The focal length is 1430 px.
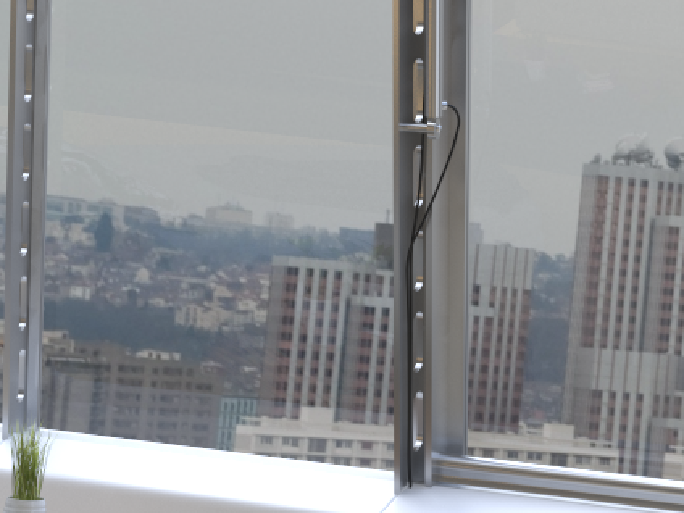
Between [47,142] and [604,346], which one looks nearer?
[604,346]

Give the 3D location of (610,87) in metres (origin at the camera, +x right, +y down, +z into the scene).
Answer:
(0.90, -0.57, 4.76)

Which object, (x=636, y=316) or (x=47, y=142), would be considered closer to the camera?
(x=636, y=316)

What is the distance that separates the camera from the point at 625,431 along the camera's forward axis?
4988mm

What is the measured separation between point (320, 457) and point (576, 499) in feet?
3.47

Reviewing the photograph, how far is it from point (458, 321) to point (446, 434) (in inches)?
16.7

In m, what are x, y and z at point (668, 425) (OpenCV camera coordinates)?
(1.14, 0.59, 4.92)

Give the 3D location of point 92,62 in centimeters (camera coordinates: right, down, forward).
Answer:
(-92, -72, 551)

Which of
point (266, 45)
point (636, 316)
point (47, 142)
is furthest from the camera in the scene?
point (47, 142)

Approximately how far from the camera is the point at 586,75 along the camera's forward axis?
188 inches

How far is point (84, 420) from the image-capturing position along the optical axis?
5.87 m

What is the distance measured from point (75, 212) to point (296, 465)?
1302 millimetres

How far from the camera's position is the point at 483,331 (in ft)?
16.8

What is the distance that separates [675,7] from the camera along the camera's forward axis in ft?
15.2

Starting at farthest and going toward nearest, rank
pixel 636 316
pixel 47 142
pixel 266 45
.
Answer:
pixel 47 142 → pixel 266 45 → pixel 636 316

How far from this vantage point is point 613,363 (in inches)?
195

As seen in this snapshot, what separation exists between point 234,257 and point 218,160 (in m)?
0.37

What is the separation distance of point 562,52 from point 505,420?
1.34 meters

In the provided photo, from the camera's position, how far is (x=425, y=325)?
5.13m

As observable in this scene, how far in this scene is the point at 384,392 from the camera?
5.33 meters

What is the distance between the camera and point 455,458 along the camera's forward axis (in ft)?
16.7

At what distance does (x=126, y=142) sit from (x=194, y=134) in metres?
0.29

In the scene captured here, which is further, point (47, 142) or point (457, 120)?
point (47, 142)
